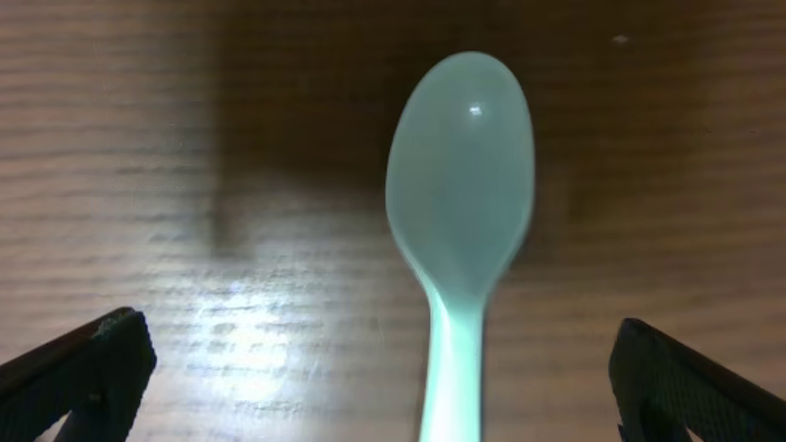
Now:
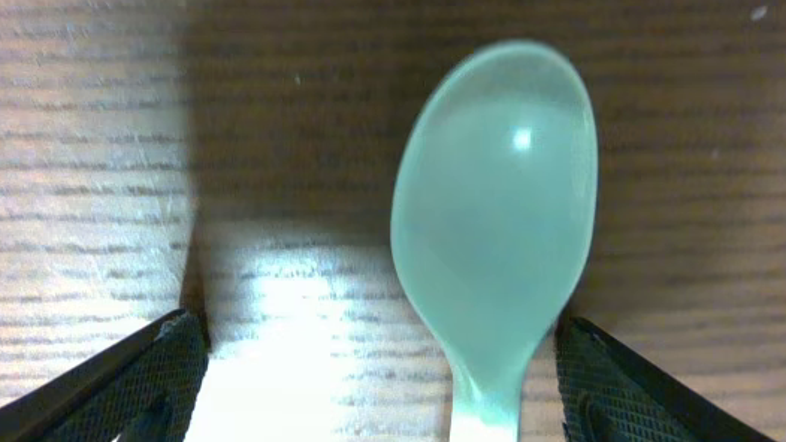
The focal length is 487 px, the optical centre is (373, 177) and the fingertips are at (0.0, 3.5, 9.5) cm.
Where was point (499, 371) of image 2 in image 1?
[465, 298]
